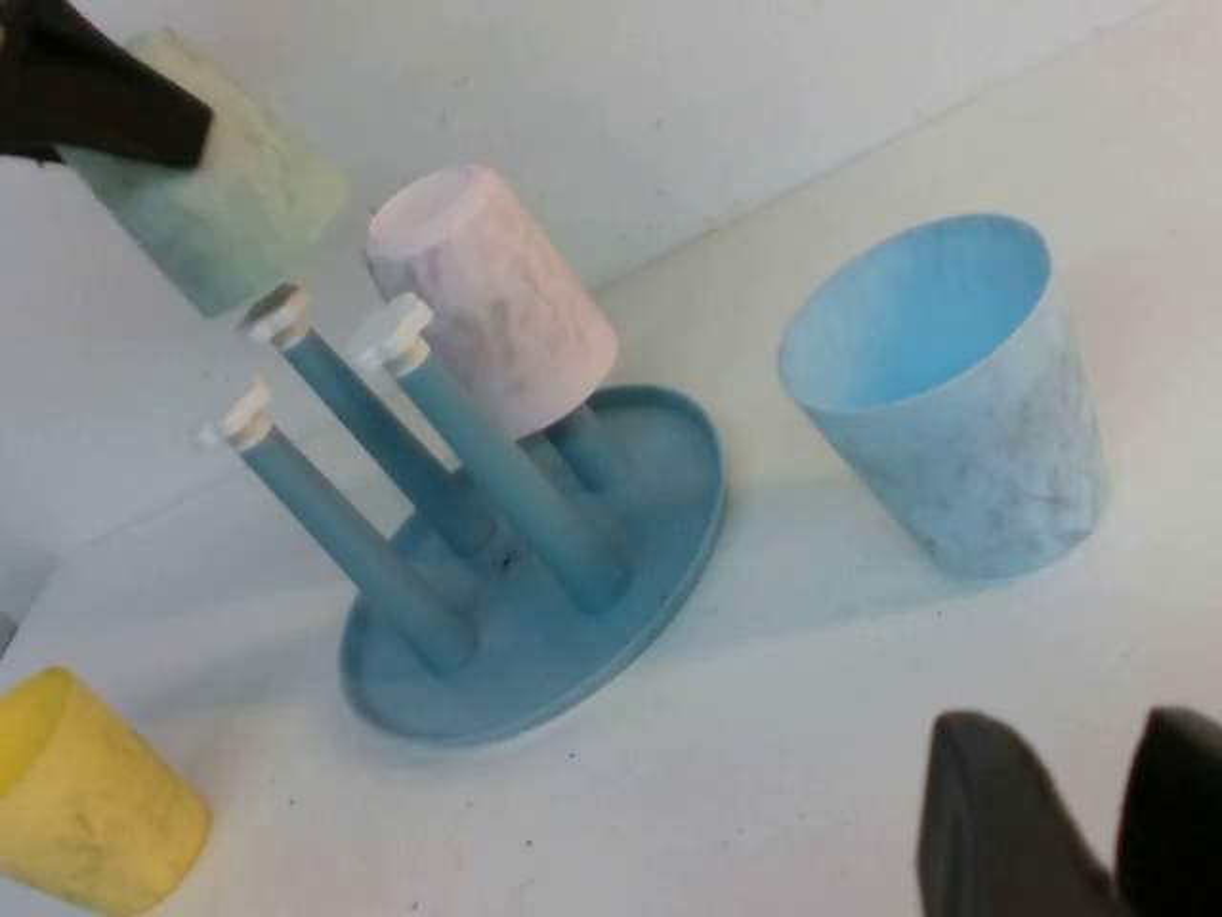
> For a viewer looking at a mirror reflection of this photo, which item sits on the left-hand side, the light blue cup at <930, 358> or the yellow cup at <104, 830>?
the light blue cup
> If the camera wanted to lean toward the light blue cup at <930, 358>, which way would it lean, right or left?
right
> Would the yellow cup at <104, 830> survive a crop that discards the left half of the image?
no
